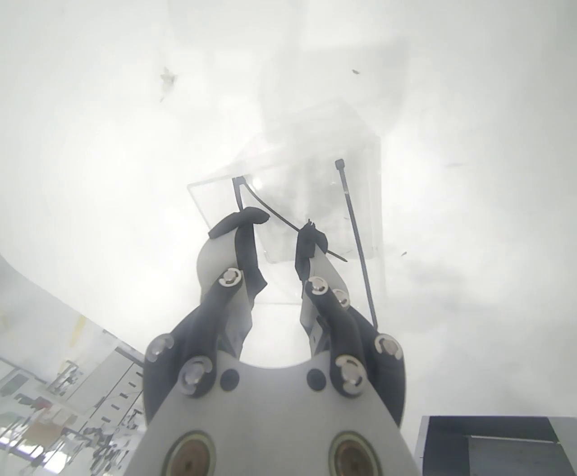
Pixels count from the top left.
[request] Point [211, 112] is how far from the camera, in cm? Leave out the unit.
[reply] 12.7
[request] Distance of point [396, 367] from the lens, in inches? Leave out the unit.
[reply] 2.6
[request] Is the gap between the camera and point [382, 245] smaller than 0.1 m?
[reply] no
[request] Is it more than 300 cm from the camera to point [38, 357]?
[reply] yes
